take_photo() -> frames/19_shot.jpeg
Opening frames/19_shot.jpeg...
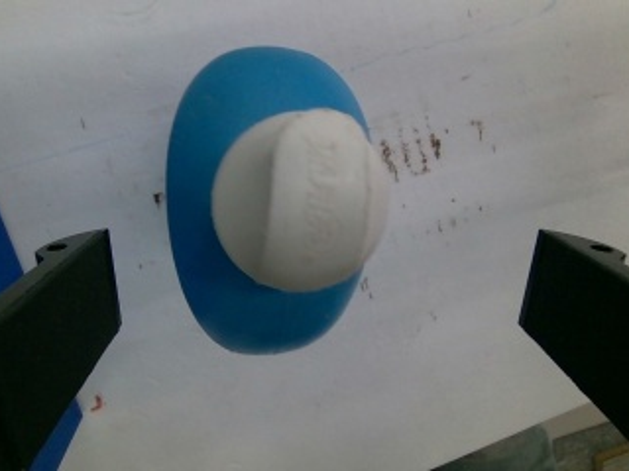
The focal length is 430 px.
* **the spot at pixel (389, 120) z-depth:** 10.9 in
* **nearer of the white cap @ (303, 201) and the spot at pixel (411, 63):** the white cap @ (303, 201)
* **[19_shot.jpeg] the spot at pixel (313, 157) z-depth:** 2.6 in
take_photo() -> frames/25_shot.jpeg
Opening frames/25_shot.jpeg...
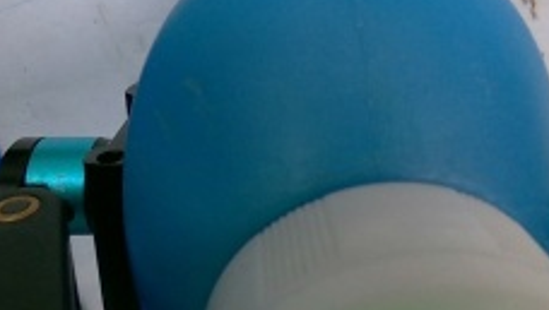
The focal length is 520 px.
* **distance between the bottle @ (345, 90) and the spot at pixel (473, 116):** 0.8 in
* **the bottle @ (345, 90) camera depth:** 3.0 in
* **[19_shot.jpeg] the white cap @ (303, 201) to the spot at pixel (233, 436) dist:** 10.6 in
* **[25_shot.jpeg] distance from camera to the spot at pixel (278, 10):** 3.1 in
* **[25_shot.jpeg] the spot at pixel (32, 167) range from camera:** 3.9 in
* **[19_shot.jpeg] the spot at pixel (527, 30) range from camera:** 11.5 in
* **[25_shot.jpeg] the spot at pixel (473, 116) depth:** 3.1 in
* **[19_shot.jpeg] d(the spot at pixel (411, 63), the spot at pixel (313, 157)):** 9.4 in
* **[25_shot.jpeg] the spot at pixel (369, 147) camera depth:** 3.0 in
